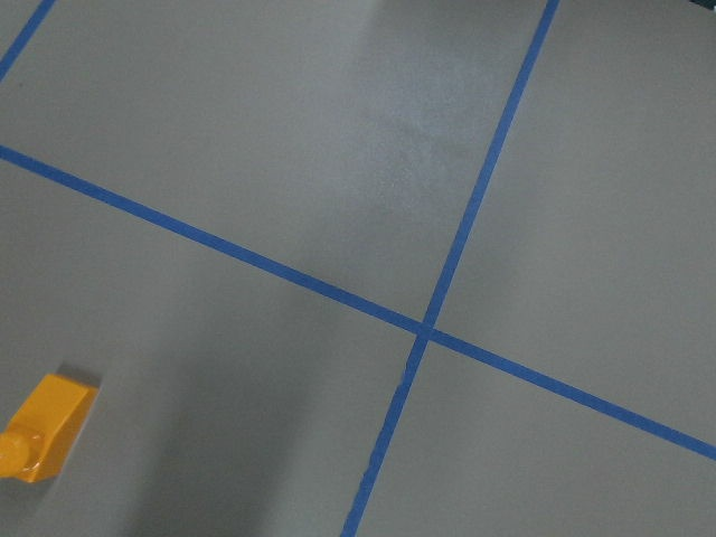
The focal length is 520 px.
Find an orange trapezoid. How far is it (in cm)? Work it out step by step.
Pixel: (45, 427)
Endpoints: (14, 414), (73, 443)
Apparent size = sqrt((73 - 14)^2 + (443 - 414)^2) = 66 px
True size ≈ 4.4 cm
Distance from the camera = focal length * true size / apparent size = 520 * 4.4 / 66 = 34.7 cm
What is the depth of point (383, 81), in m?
0.452
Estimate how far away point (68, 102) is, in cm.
42.0
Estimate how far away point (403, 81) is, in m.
0.454
